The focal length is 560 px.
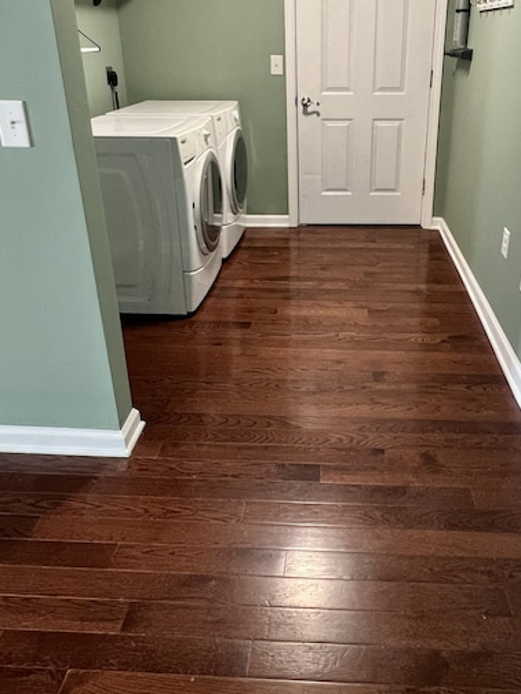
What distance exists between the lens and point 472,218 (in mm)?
2833

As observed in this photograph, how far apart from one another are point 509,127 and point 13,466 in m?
2.23

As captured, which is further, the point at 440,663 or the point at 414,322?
the point at 414,322

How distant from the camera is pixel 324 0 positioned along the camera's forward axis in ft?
10.2

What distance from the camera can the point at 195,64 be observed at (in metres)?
3.40

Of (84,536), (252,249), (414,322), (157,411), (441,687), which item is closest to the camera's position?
(441,687)

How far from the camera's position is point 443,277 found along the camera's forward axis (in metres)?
3.04

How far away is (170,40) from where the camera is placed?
3.35 meters

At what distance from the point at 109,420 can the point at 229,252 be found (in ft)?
5.61

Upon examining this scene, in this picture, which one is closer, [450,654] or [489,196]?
[450,654]

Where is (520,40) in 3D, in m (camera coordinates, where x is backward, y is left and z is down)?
(-1.95, -1.03, -1.21)

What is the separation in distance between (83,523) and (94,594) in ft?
0.80

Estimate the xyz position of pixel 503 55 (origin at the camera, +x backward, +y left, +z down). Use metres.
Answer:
(-2.17, -1.06, -1.27)

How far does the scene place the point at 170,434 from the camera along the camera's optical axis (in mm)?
2042

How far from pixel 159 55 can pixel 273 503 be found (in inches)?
116

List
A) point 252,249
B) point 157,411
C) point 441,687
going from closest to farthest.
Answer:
point 441,687
point 157,411
point 252,249

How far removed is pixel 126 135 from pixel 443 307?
5.60ft

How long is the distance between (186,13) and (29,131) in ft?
7.78

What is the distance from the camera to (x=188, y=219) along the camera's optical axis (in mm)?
2547

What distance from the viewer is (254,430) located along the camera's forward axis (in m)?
2.02

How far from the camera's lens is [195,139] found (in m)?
2.58

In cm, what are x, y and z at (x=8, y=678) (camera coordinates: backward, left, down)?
(-139, 53, 69)
